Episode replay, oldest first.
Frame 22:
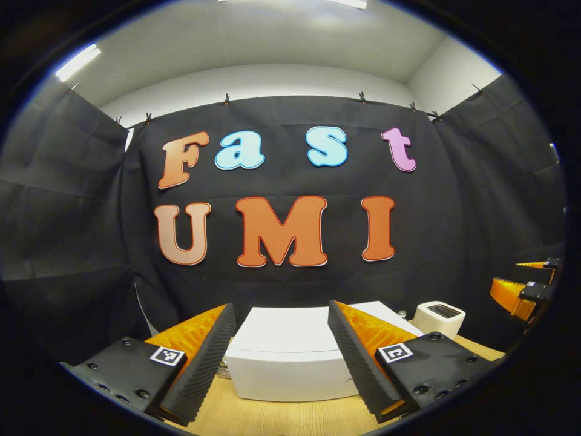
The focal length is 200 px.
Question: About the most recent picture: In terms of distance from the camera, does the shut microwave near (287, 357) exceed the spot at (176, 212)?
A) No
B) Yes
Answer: A

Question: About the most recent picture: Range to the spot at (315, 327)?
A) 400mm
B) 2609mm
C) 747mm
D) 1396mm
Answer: A

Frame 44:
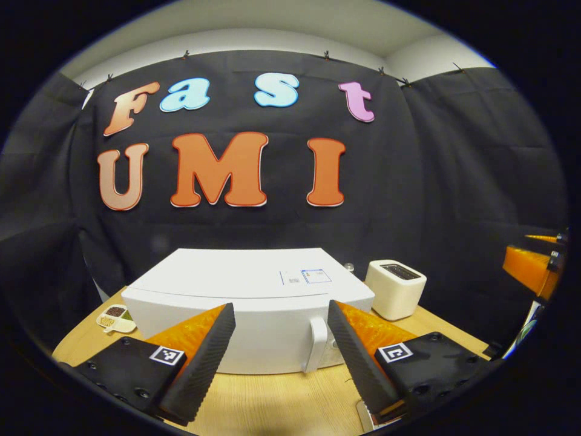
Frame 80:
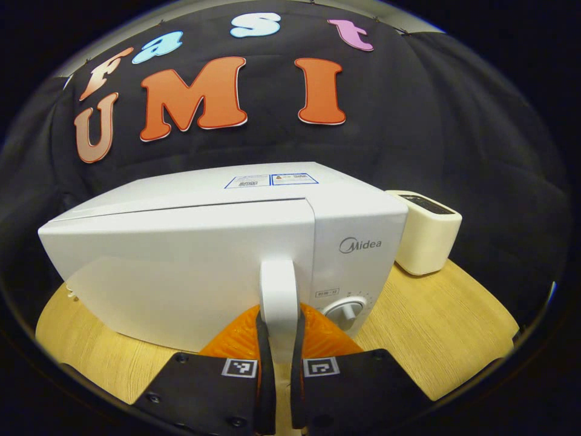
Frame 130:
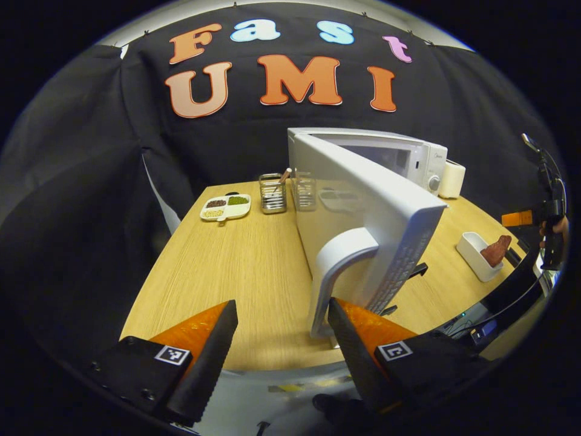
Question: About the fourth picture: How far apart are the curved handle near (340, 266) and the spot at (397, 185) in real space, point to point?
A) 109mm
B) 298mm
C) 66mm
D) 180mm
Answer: C

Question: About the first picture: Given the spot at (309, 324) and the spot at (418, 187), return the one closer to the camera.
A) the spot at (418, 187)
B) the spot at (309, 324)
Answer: B

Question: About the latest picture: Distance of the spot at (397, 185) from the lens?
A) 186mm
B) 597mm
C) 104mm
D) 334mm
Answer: C

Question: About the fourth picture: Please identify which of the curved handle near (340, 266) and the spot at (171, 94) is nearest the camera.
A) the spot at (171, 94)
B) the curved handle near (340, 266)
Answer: B

